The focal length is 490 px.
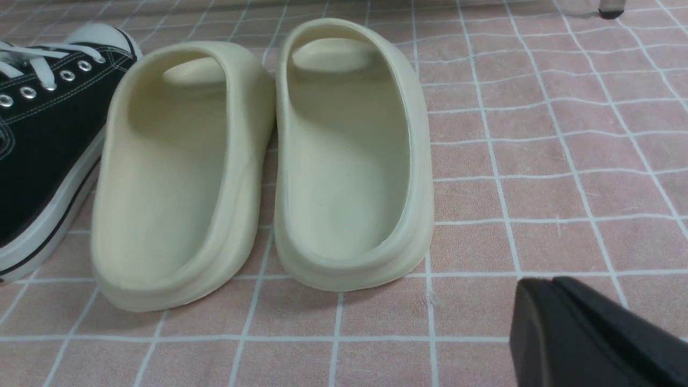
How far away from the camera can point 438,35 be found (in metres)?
0.475

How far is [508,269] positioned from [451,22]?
308 mm

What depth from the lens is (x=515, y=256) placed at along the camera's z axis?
281mm

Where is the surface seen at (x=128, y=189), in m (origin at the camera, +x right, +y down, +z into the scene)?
(-0.145, -0.008, 0.316)

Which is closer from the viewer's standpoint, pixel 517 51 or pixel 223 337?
pixel 223 337

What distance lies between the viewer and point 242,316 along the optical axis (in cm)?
27.1

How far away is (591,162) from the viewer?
328mm

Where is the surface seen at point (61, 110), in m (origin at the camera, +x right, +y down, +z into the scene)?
(-0.212, -0.067, 0.355)

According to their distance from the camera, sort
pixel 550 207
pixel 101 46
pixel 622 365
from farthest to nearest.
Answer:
pixel 101 46, pixel 550 207, pixel 622 365

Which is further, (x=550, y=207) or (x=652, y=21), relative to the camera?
(x=652, y=21)

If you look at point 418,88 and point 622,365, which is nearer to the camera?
point 622,365

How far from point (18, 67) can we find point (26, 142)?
0.073 meters

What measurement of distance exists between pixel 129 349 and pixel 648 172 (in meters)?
0.330

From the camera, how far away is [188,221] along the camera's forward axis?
0.986 feet

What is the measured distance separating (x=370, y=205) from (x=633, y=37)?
0.314m

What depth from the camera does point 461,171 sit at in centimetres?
33.5

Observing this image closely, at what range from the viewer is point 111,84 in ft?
1.298

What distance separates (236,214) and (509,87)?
0.814ft

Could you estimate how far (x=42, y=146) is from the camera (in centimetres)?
32.8

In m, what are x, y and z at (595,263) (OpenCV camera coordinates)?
(0.134, 0.034, 0.272)

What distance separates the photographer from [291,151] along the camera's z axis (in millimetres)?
304

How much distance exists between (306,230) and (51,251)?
175 millimetres

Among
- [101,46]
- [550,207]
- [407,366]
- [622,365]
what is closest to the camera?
[622,365]
